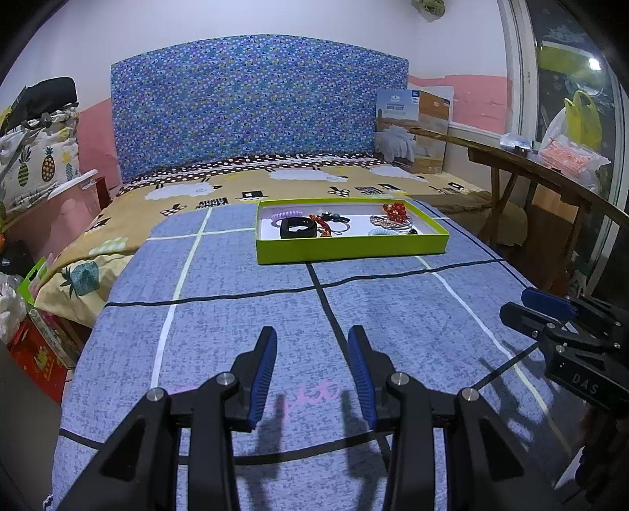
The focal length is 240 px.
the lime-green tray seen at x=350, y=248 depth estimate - 30 centimeters
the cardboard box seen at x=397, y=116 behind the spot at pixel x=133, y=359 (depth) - 101 centimeters
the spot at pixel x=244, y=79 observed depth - 102 centimeters
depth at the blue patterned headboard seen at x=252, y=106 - 113 centimeters
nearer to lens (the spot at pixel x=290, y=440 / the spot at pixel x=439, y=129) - The spot at pixel x=290, y=440
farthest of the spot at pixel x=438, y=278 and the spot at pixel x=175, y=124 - The spot at pixel x=175, y=124
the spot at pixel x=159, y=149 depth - 107 centimeters
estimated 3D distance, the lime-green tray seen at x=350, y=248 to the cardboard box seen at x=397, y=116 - 132 centimeters
